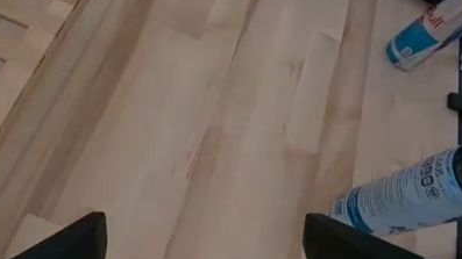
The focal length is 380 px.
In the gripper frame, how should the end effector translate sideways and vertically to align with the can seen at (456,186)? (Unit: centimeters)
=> right: 20.0 centimeters, down: 5.4 centimeters
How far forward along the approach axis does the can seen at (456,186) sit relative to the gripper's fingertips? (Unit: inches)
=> ~6.5 inches
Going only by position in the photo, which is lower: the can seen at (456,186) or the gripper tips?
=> the gripper tips
